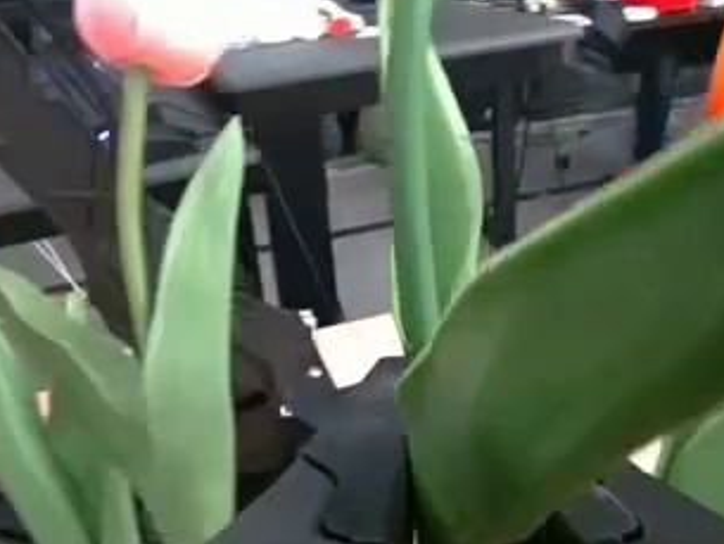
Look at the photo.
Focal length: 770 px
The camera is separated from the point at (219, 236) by 0.15 m.
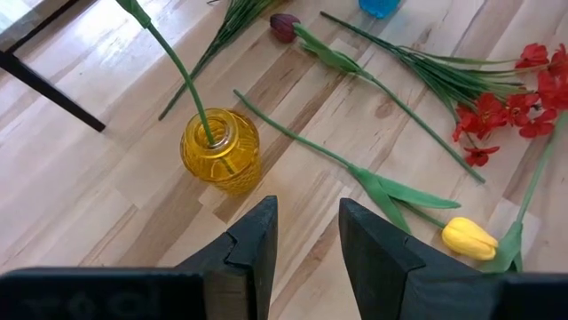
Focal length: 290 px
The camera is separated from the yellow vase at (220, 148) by 0.24 m.
